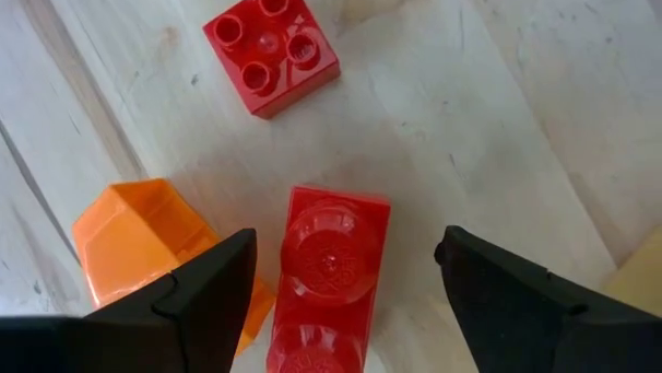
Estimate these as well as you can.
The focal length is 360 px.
Query: If the picture loses rows of pixels from its bottom, does the long red brick at (329, 275) outlast the small square red brick at (271, 45)?
A. yes
B. no
Result: B
Query: If this image loads line by line from the top down, which of the long red brick at (329, 275) or the small square red brick at (271, 45) appears on screen first?
A. the long red brick
B. the small square red brick
Result: B
